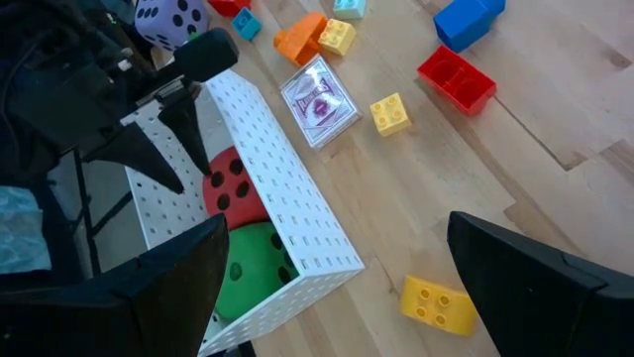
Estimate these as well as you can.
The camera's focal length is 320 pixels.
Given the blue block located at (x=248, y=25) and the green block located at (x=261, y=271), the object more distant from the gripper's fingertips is the blue block.
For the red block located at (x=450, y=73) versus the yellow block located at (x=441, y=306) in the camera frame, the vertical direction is up.
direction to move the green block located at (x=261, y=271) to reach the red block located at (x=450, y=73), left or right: right
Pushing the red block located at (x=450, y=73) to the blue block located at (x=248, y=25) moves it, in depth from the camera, farther
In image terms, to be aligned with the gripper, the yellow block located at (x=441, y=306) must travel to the left.
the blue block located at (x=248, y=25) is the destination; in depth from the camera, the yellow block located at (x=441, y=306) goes farther
